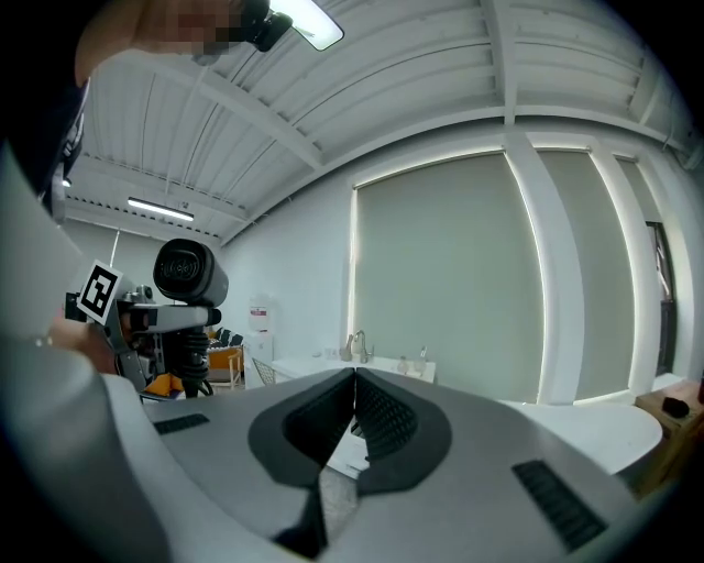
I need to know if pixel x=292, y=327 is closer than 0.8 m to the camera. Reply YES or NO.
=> NO
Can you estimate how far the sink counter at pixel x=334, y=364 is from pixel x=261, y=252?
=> about 2.17 m
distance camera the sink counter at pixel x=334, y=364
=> about 1.22 m
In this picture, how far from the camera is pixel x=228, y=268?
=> about 3.23 m
